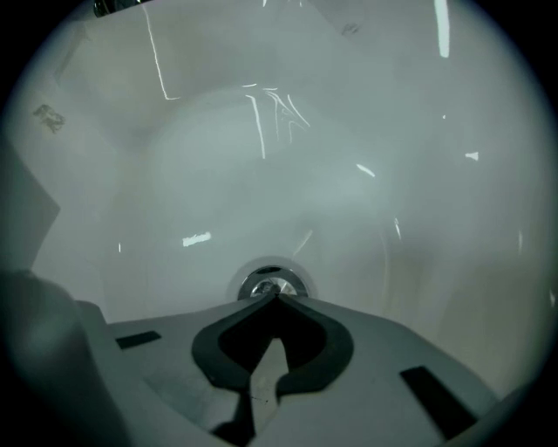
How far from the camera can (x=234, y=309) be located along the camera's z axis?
76mm
